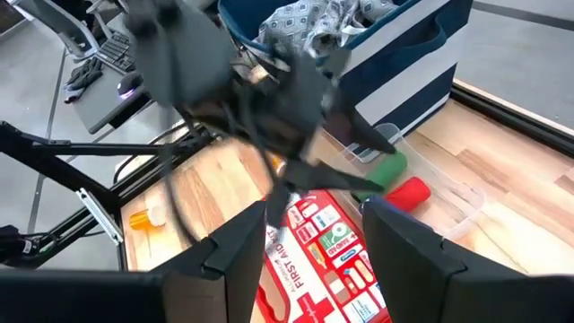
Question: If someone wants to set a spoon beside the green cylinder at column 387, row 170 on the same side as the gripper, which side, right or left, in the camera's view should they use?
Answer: left

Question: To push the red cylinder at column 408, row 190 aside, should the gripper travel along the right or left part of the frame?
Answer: right

